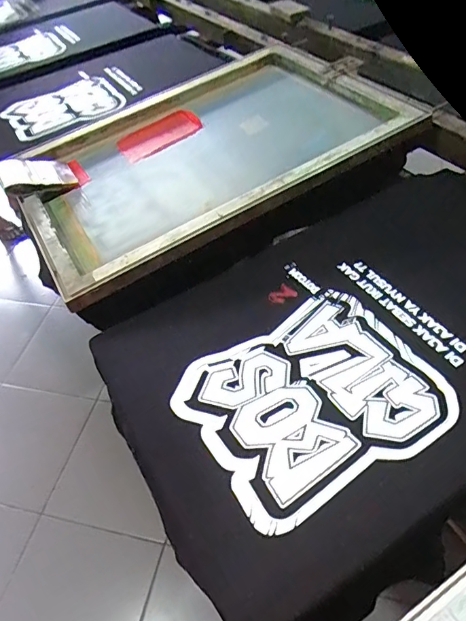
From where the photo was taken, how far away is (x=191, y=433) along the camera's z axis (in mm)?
519

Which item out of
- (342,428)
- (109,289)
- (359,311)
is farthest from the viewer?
(109,289)

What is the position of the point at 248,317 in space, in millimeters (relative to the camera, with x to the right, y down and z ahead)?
(20, 9, 608)

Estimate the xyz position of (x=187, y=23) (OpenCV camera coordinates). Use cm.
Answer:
(-13.3, -83.2, 134.9)

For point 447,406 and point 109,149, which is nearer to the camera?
point 447,406

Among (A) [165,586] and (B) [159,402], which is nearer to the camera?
(B) [159,402]

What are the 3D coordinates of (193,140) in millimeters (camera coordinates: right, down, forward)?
(-75, -319, 873)

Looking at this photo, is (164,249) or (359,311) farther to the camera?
(164,249)

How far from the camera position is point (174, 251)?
0.684 metres

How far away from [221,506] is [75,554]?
3.800 ft

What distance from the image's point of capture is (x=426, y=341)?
55.9cm

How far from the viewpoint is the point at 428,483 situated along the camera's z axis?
1.485 ft

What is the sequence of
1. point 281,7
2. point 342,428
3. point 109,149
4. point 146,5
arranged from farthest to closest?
1. point 146,5
2. point 281,7
3. point 109,149
4. point 342,428

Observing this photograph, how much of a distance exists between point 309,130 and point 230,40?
1.865 feet

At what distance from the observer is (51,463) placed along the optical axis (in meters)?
1.504

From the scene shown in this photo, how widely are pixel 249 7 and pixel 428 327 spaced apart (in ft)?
3.673

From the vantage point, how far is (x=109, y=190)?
2.720 feet

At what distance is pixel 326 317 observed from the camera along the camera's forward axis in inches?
23.58

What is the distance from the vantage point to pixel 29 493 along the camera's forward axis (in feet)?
4.774

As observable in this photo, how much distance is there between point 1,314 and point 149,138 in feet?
4.423

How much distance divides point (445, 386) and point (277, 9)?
1.097m

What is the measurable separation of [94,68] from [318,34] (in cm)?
57.3

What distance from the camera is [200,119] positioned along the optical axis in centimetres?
91.4
